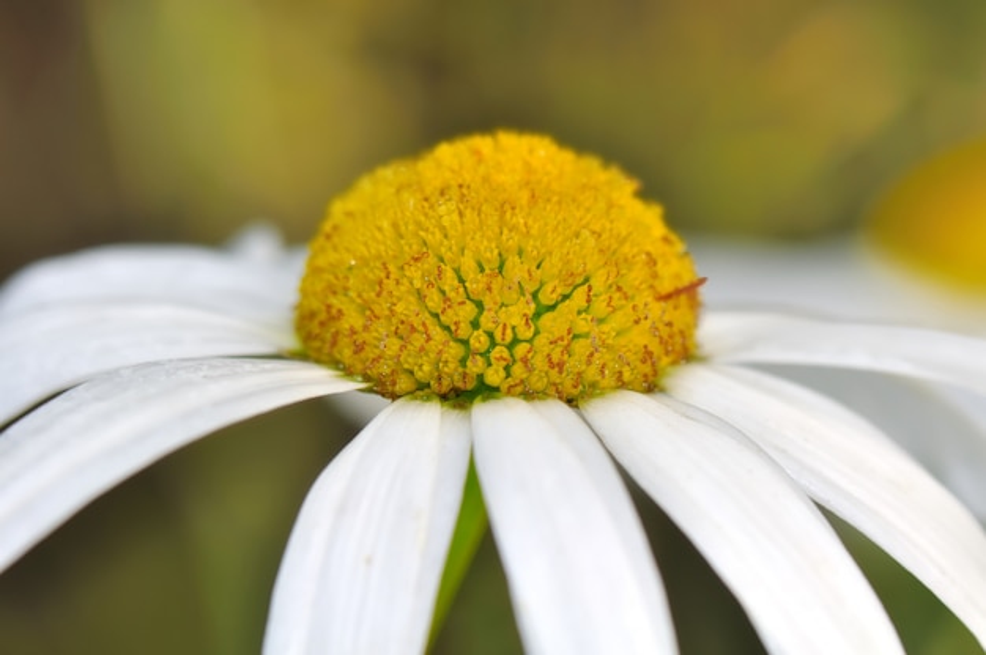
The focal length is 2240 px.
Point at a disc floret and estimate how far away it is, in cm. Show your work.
Pixel: (498, 277)
Opposite edges: (306, 271), (700, 281)
Size in the image = √((700 - 306)² + (281 - 271)²) = 394 px
Physical size ≈ 1.6 cm
Depth = focal length × physical size / size in the image = 2240 × 1.6 / 394 = 9.1 cm
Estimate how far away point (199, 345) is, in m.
0.094
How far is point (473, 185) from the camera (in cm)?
9.3
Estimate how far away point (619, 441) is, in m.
0.084
